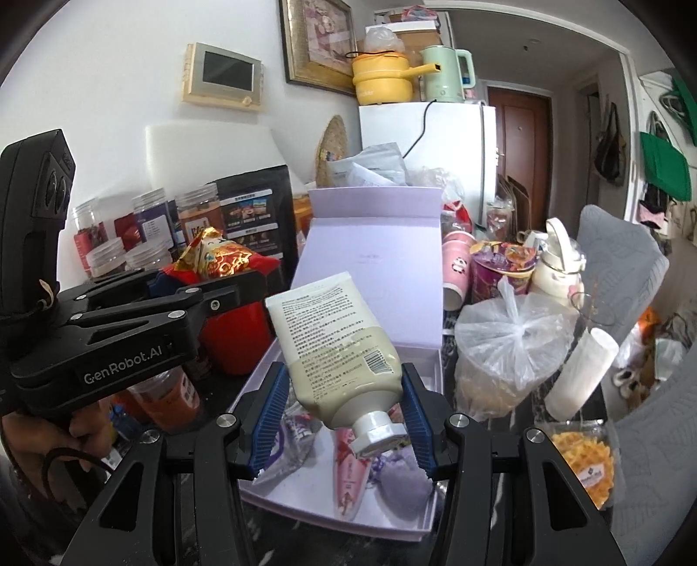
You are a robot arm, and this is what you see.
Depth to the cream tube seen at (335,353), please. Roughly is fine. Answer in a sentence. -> The cream tube seen at (335,353) appears at a camera distance of 0.11m.
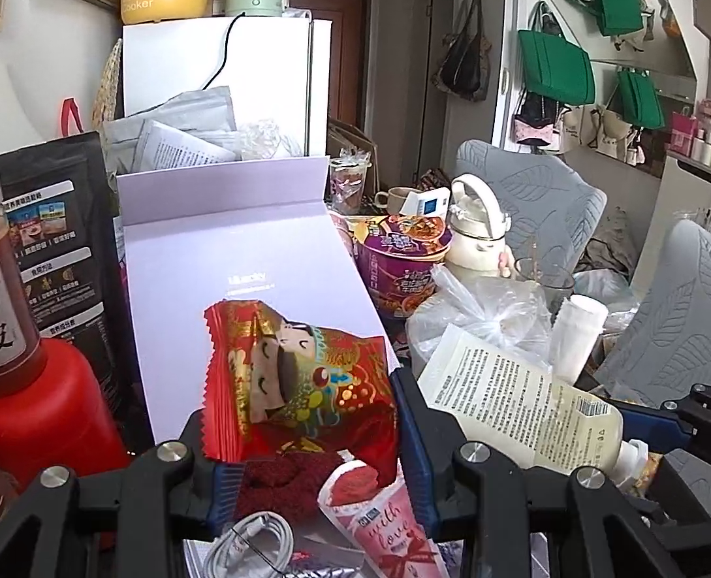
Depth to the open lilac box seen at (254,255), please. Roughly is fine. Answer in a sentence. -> The open lilac box seen at (254,255) appears at a camera distance of 0.38m.
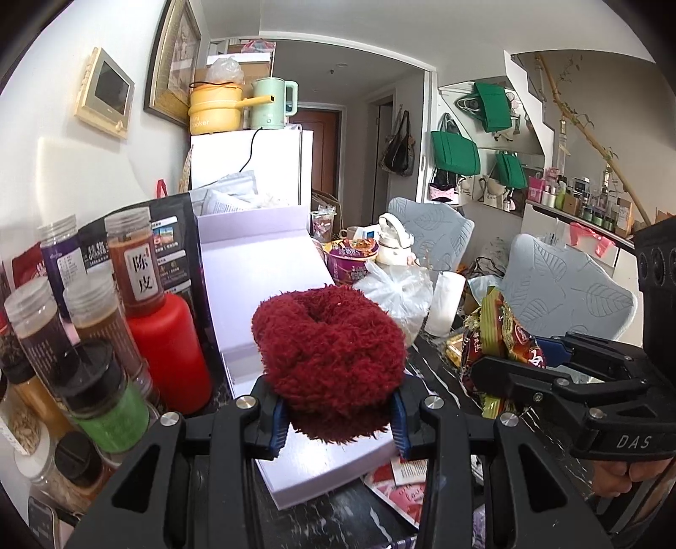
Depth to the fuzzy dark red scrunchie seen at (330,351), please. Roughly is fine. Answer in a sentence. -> The fuzzy dark red scrunchie seen at (330,351) appears at a camera distance of 0.08m.
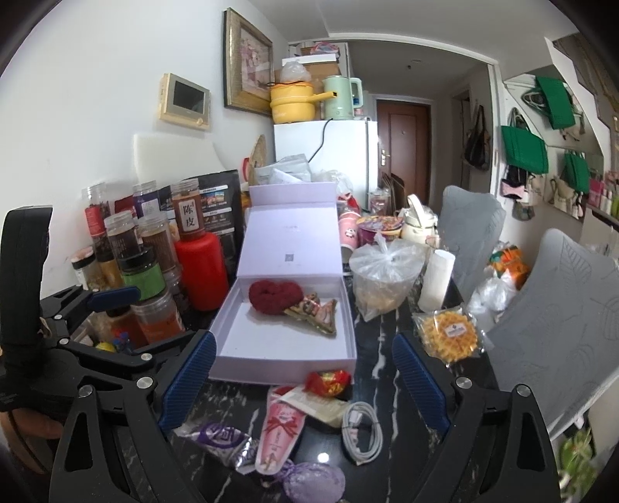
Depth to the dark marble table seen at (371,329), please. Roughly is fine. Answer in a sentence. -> The dark marble table seen at (371,329) appears at a camera distance of 0.42m.
